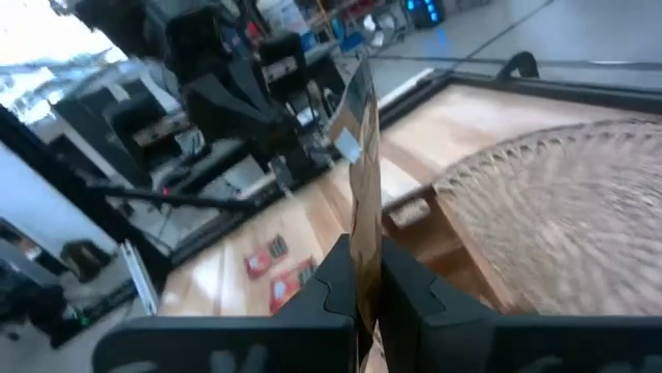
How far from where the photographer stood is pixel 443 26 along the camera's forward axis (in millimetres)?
4142

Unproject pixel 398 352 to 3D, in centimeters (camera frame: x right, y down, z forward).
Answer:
(1.4, 3.5, 7.1)

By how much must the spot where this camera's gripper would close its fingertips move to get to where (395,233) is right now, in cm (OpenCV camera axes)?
(6.0, 3.1, 26.3)

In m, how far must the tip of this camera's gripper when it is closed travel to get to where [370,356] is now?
0.248

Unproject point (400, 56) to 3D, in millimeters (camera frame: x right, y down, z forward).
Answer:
(838, -1611, 4079)

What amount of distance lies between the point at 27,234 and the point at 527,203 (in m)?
4.583

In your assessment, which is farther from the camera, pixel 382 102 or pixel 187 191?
pixel 187 191

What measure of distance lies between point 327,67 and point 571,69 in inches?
73.56

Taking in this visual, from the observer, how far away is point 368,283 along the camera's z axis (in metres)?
0.077

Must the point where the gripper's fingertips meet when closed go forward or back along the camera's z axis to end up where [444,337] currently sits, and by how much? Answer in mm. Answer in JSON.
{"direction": "back", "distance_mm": 60}

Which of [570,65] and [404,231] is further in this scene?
[570,65]

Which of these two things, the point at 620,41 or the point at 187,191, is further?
the point at 620,41

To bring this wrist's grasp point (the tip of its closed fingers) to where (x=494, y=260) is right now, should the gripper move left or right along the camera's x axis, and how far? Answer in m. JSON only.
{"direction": "right", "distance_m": 0.146}

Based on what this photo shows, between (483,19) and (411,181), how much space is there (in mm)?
3866

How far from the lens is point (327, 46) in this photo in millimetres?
1055

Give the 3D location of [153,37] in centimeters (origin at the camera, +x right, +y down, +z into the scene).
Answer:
(-16.4, -13.8, 30.5)

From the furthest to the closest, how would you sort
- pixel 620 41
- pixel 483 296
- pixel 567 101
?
pixel 620 41
pixel 567 101
pixel 483 296

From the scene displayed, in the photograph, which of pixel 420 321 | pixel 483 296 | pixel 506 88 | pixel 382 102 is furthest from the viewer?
pixel 382 102

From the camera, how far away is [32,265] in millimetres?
3392

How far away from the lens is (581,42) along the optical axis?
2272 mm

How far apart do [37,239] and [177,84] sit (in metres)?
4.381

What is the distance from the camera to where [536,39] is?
2645 millimetres

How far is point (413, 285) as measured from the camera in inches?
2.77

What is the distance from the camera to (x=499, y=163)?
1.402 ft

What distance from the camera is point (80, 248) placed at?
347.4 cm

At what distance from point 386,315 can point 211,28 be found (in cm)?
29.6

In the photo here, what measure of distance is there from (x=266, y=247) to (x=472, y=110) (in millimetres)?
422
